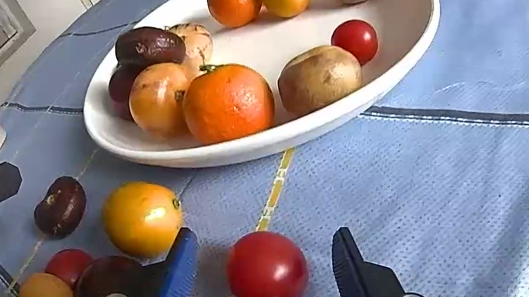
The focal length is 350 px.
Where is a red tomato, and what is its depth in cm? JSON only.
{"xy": [267, 270], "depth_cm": 11.5}
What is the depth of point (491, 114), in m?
0.152
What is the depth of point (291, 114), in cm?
16.4
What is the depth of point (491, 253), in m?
0.111
